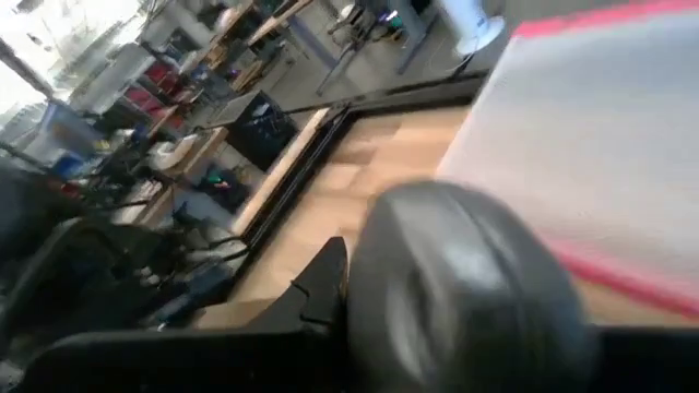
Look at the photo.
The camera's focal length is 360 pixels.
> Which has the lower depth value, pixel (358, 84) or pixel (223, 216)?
pixel (223, 216)
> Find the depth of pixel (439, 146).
0.41 m
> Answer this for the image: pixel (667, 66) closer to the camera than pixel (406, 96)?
yes
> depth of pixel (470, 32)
2.03 m
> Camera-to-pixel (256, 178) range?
2.60 m
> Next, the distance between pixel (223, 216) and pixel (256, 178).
0.63 m
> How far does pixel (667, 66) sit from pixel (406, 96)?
0.30 m
